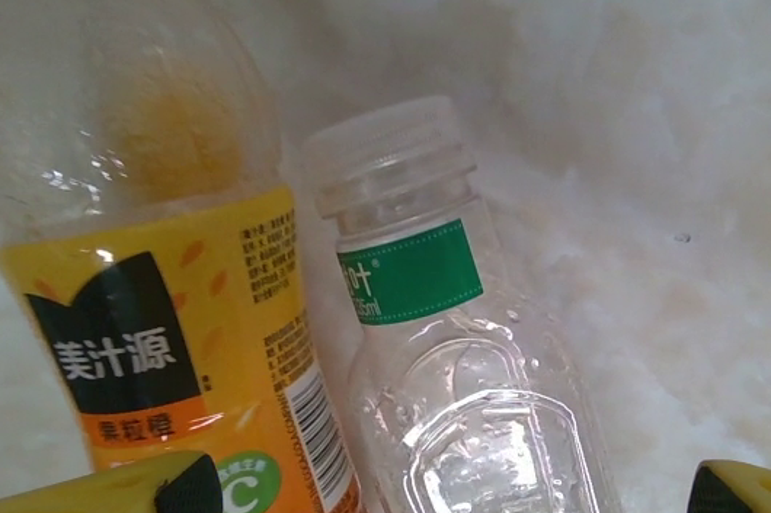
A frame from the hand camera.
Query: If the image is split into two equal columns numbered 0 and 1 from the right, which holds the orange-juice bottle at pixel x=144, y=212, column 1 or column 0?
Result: Column 1
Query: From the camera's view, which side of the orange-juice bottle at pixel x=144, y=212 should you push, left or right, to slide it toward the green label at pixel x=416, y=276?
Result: Left
